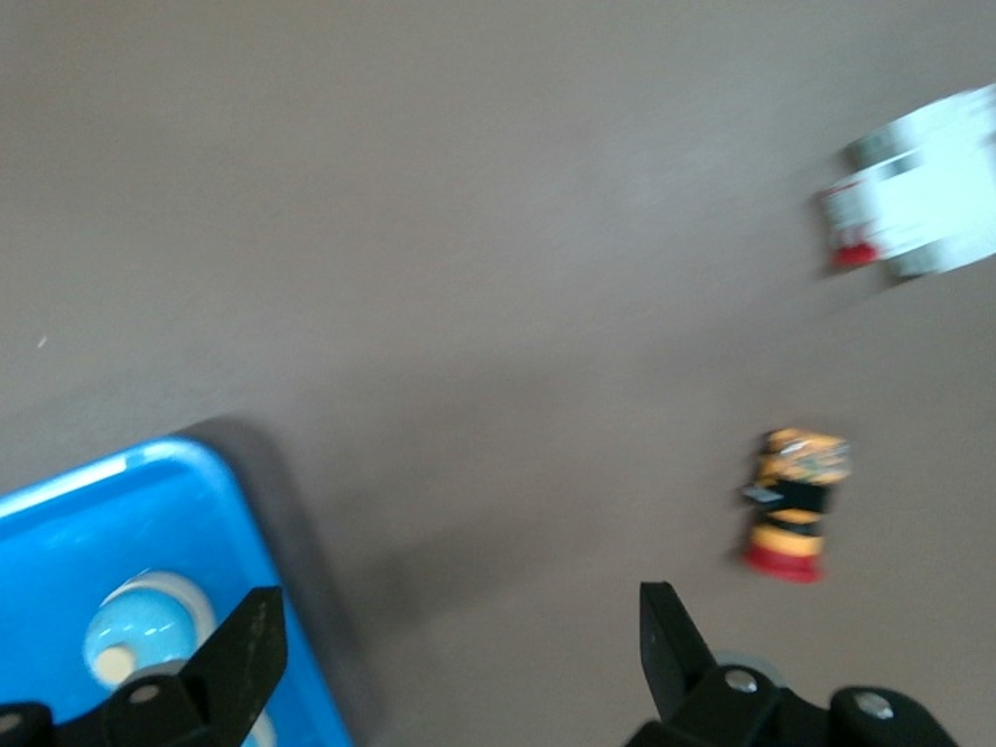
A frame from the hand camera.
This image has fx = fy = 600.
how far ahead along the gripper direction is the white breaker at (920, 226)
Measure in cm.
13.4 centimeters

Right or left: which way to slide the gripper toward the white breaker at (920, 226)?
right

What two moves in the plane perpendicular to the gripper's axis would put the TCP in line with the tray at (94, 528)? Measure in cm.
left 22.7 centimeters / down 5.1 centimeters

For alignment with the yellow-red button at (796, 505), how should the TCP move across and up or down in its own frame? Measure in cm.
right 16.5 centimeters / down 2.4 centimeters

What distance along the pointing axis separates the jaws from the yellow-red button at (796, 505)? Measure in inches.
5.7 inches

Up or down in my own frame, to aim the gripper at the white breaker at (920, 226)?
up

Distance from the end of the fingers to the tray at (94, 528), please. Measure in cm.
29.7 centimeters

